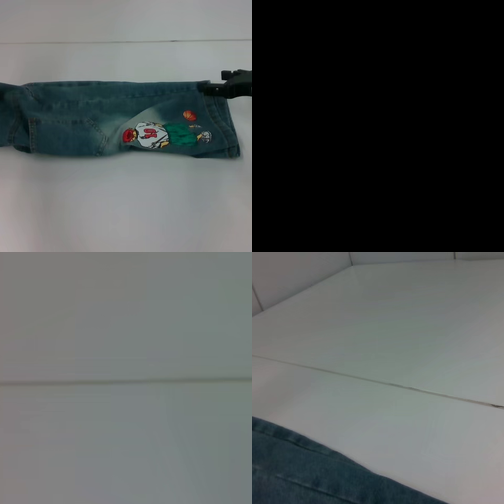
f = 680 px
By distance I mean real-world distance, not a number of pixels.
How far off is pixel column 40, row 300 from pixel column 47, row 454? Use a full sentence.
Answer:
Pixel column 40, row 300 lies at a distance from pixel column 47, row 454 of about 11.3cm.
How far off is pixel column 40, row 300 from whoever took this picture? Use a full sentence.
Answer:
Pixel column 40, row 300 appears at a camera distance of 39.5cm.
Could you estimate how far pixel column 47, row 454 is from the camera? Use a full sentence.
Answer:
The camera depth at pixel column 47, row 454 is 31.4cm.
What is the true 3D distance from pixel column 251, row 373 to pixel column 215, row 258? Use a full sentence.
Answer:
A straight line from pixel column 251, row 373 to pixel column 215, row 258 would be 11.4cm long.
